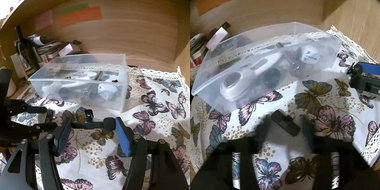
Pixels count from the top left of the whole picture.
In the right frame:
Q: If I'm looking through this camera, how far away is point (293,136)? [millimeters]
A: Looks like 110 mm.
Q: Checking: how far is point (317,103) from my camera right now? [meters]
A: Maybe 0.137 m.
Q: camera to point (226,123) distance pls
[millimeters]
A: 118 mm, roughly.
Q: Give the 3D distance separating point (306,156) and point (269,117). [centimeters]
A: About 7.6 cm, straight-line.
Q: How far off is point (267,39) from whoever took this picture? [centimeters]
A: It's about 23.4 cm away.
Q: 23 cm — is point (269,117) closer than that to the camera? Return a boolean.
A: True
